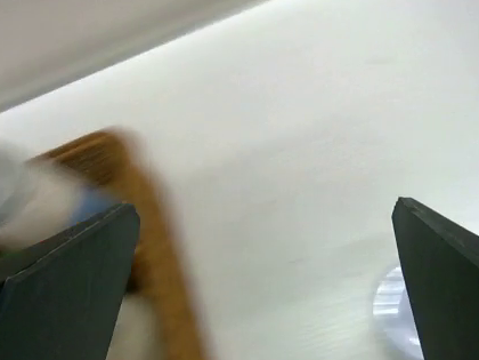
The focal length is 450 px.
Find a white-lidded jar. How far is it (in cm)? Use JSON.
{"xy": [7, 202], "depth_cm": 26.7}
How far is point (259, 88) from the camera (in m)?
0.46
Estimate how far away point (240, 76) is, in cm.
47.0
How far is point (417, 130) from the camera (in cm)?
39.2
